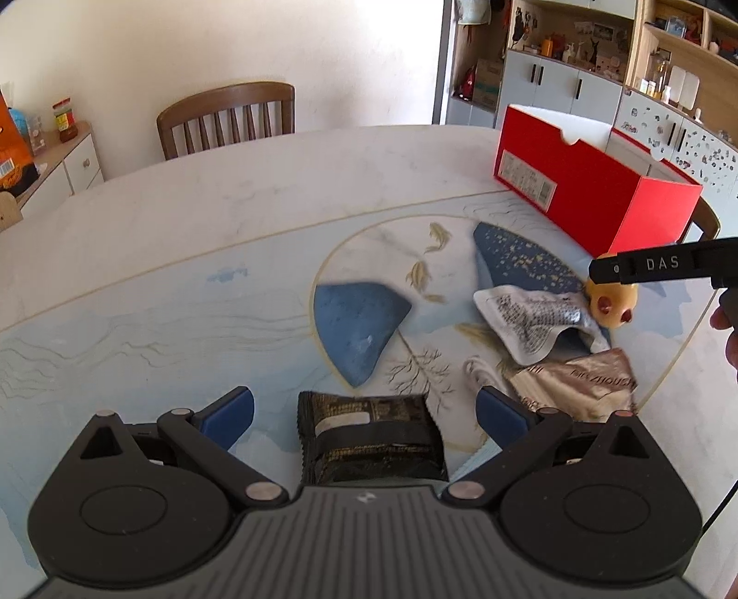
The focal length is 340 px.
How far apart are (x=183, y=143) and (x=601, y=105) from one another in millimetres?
2158

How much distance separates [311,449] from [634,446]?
12.9 cm

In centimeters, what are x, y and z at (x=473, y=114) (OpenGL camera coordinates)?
(90.1, 161.6, -248.3)

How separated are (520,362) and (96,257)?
39.8 centimetres

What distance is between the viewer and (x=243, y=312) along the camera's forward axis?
0.236 m

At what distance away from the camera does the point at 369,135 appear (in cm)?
52.2

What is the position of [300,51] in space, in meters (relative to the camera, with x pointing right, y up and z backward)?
(-0.212, 0.840, -0.895)

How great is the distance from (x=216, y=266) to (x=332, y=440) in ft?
0.630

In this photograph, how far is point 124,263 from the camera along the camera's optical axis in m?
0.273

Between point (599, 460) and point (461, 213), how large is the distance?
12.73 inches

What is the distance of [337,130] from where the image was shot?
1.762ft

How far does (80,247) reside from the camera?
0.293 meters

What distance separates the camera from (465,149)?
0.507 metres

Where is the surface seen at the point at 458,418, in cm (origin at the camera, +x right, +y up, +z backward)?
(5.2, -6.3, -18.4)

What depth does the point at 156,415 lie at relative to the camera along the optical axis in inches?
6.82

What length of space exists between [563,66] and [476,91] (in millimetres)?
900

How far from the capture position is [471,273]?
27.7cm

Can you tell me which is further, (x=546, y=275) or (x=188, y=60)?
(x=188, y=60)

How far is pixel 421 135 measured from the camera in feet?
1.768

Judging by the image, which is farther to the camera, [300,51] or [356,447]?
[300,51]

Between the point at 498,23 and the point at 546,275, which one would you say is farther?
the point at 498,23

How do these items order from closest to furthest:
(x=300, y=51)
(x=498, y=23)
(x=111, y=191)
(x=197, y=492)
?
(x=197, y=492) < (x=111, y=191) < (x=300, y=51) < (x=498, y=23)

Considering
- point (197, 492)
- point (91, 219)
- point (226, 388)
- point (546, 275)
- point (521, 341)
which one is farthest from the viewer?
point (91, 219)
